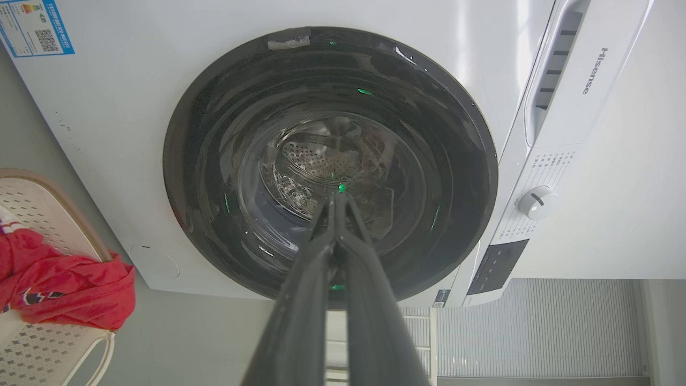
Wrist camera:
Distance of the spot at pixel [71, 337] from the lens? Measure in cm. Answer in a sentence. The distance from the camera to the spot at pixel [71, 337] is 38.2 centimetres.
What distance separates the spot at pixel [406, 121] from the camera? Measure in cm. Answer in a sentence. Relative to the camera, the spot at pixel [406, 121] sits at a depth of 34.7 centimetres.
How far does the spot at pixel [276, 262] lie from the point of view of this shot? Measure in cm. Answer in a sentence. The depth of the spot at pixel [276, 262] is 49.5 centimetres.
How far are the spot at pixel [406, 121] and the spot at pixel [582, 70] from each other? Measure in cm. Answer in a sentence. Measured point to point, the spot at pixel [406, 121] and the spot at pixel [582, 70] are 23.6 centimetres apart.
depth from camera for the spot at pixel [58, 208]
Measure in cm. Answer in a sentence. The z-distance from the camera to the spot at pixel [58, 208] is 32.4 centimetres.
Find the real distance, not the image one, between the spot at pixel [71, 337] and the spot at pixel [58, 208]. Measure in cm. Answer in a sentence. The distance separating the spot at pixel [71, 337] and the spot at pixel [58, 208] is roughly 22.4 centimetres.
